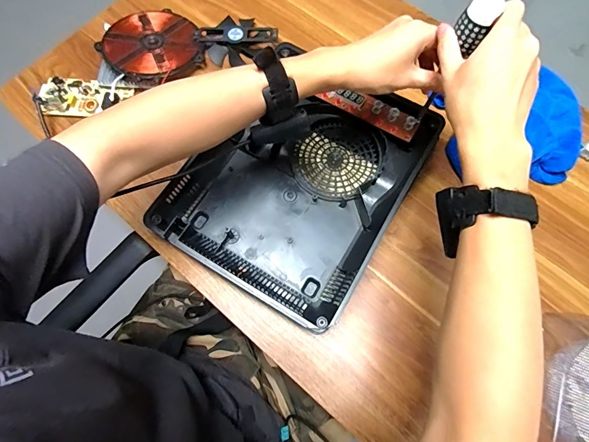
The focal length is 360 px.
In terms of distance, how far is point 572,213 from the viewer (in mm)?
516

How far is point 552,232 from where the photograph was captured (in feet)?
1.664

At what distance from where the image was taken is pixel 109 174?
332mm

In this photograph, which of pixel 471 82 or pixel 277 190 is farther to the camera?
pixel 277 190

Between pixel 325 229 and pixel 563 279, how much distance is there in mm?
326

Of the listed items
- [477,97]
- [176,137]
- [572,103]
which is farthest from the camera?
[572,103]

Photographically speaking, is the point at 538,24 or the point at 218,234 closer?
the point at 218,234

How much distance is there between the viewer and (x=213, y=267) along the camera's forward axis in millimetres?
434

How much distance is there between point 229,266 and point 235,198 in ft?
0.321

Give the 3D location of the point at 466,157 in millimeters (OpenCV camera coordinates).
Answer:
(149, -55, 309)

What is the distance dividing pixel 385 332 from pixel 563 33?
2097 mm

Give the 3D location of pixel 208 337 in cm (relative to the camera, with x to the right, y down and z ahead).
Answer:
(-14.8, 20.0, 60.9)

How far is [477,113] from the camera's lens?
1.014ft

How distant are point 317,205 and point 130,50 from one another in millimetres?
408

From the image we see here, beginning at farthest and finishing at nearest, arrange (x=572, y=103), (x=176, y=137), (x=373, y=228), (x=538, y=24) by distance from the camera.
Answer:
(x=538, y=24) > (x=572, y=103) > (x=373, y=228) > (x=176, y=137)

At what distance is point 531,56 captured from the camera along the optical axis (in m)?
0.305

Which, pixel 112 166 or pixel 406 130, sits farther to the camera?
pixel 406 130

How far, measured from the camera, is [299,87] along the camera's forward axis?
0.364m

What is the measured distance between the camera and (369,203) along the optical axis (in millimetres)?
494

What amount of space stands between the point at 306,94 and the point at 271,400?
1.601ft

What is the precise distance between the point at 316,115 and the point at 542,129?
0.992 ft

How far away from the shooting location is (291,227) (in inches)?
19.13

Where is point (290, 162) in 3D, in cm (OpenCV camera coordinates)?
(-0.6, -8.4, 51.0)
